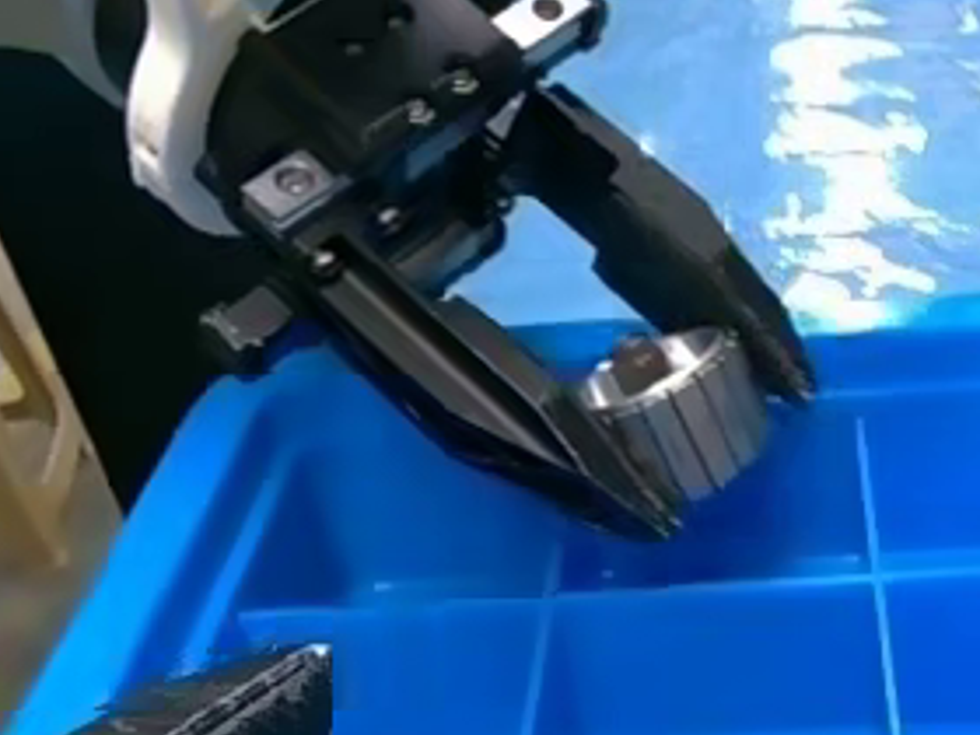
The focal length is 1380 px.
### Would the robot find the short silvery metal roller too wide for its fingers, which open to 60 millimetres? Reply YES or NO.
NO

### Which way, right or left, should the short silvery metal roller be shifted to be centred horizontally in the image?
left

